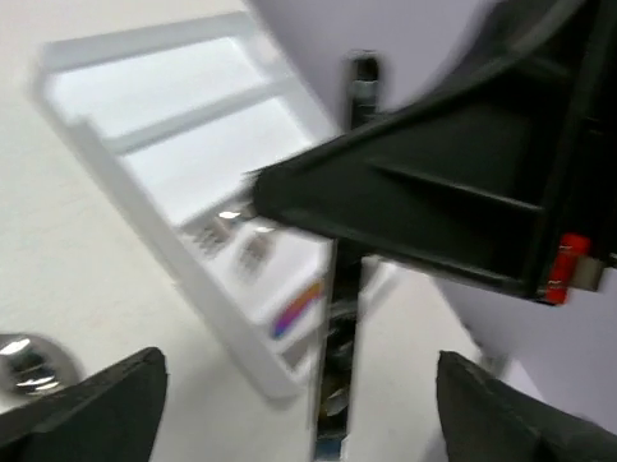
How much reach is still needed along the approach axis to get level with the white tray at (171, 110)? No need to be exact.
Around 14 inches to go.
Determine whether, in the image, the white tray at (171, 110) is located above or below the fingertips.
The white tray at (171, 110) appears above the fingertips in the image.
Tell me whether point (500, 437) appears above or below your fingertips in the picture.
In the picture, point (500, 437) is below the fingertips.
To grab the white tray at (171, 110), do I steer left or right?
From what I can see, left.
